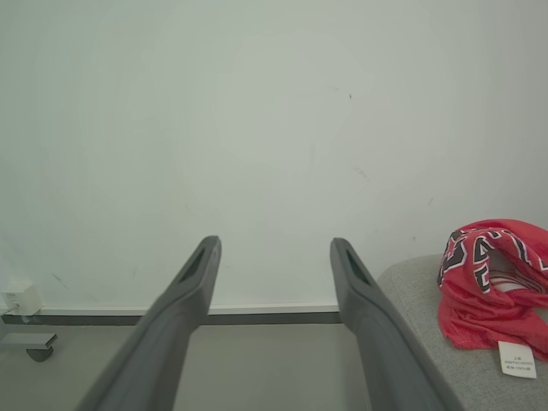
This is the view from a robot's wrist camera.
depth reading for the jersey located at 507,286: 260 mm.
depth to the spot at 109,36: 601 mm.
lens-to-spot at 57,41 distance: 615 mm.
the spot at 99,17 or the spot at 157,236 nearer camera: The spot at 99,17.
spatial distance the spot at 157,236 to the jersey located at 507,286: 723 mm.
